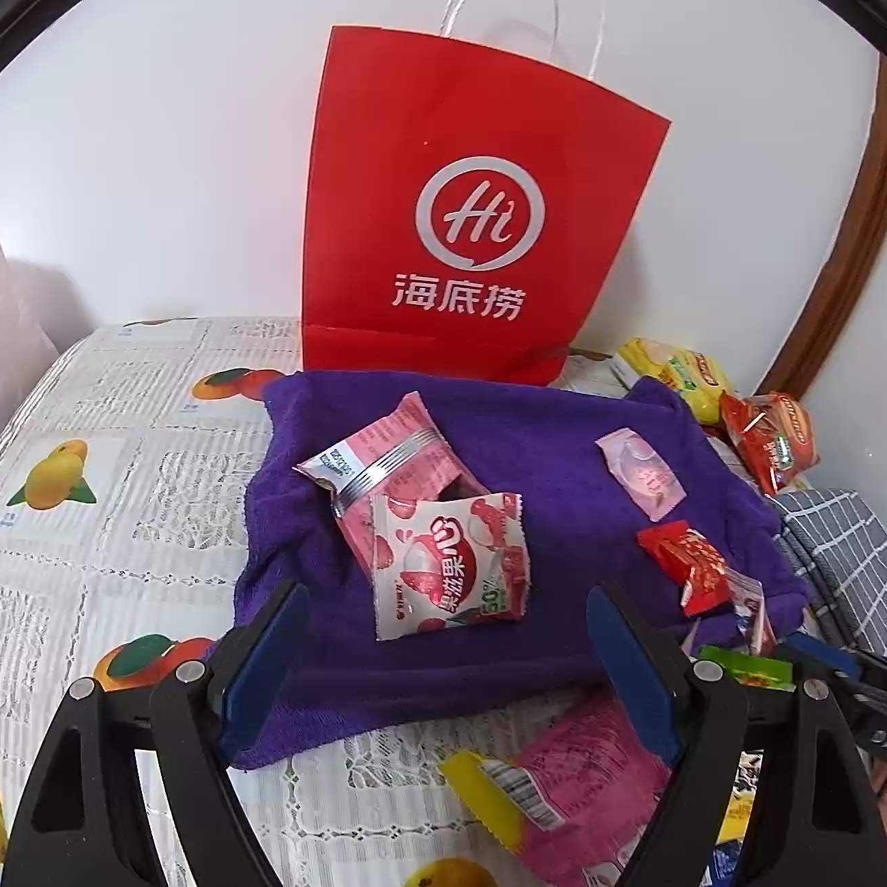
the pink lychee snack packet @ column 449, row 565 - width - 77mm.
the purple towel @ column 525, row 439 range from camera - 310mm.
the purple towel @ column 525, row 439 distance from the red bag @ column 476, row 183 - 186mm.
